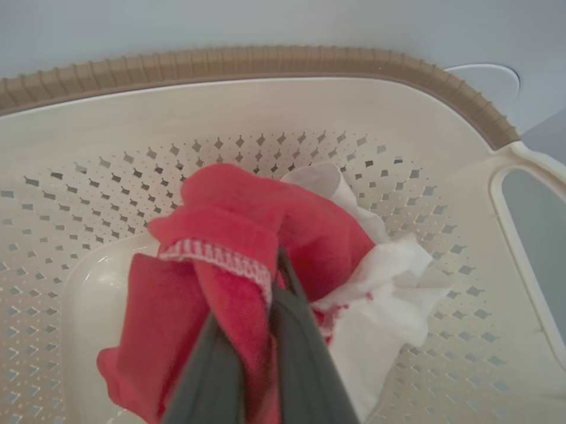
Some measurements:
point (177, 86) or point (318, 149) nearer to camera Looks like point (177, 86).
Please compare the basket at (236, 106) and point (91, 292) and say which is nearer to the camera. Closer: the basket at (236, 106)
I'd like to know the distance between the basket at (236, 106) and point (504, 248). Best guess: 13.3 centimetres.
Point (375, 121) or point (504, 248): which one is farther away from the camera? Point (375, 121) lies farther out.
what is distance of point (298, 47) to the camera 12.8 centimetres or so.
